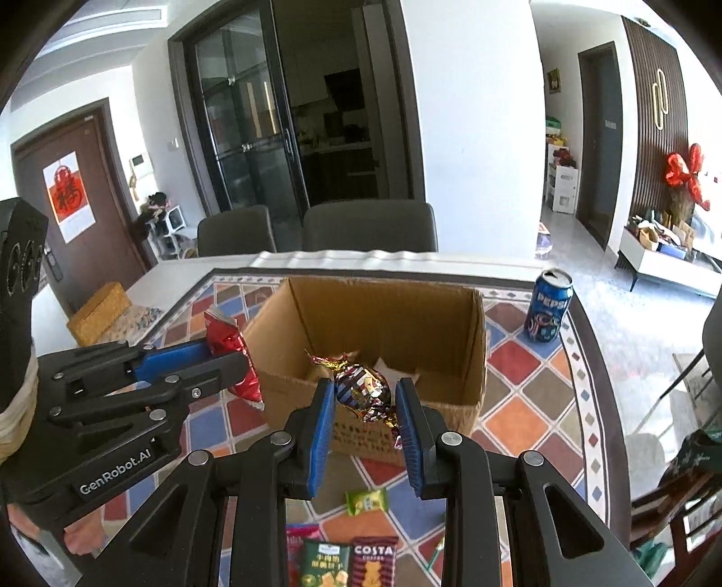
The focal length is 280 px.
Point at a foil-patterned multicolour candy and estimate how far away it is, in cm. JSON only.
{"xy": [363, 390], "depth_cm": 11.2}
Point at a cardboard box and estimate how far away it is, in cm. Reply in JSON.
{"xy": [387, 325], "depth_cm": 33.2}
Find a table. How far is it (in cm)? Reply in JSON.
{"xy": [533, 406], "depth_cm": 29.8}
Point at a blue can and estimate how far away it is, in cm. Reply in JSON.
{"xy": [548, 311], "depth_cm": 33.5}
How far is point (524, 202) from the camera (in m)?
1.103
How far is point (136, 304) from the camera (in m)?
0.699
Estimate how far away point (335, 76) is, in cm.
244.0
